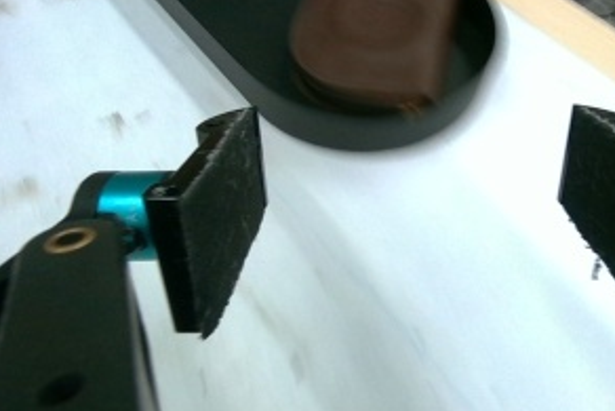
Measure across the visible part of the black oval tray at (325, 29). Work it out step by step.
True size ≈ 17.9 cm
Opposite edges: (184, 29), (496, 29)
Size in pixels = 496 − 184 = 312 px
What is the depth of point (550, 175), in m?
0.238
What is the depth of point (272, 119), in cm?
23.8
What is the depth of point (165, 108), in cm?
24.4
